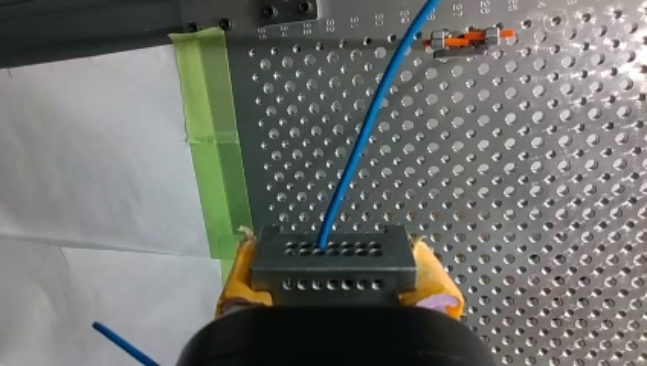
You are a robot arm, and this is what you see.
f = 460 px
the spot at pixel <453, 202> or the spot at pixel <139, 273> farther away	spot at pixel <139, 273>
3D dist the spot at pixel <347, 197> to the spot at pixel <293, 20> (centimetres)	15.8
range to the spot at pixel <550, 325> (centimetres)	40.8
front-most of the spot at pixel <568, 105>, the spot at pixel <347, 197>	spot at pixel <568, 105>
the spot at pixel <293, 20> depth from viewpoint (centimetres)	37.9
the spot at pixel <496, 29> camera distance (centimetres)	21.0
